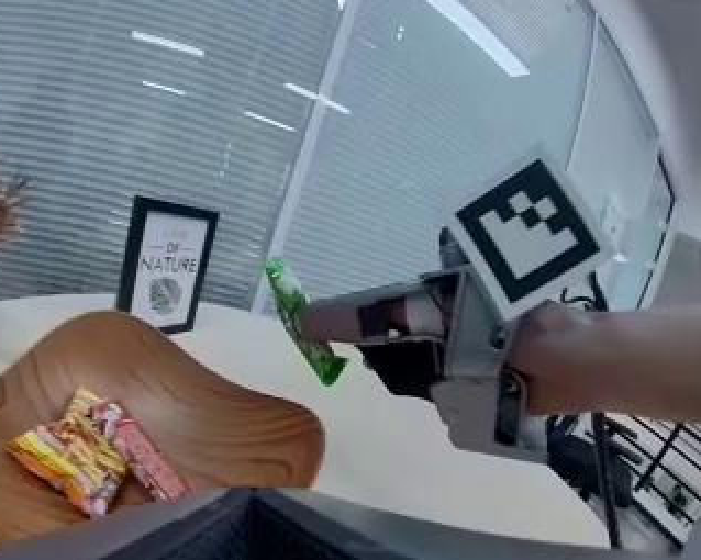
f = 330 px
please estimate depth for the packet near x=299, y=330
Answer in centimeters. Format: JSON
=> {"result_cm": 21.1}
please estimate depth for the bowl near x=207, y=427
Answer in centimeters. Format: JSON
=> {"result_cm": 24.8}
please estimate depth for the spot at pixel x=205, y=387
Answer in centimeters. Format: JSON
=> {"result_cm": 26.9}
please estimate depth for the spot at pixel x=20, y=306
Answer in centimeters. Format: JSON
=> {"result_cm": 32.3}
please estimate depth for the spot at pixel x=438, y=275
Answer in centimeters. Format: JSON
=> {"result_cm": 18.7}
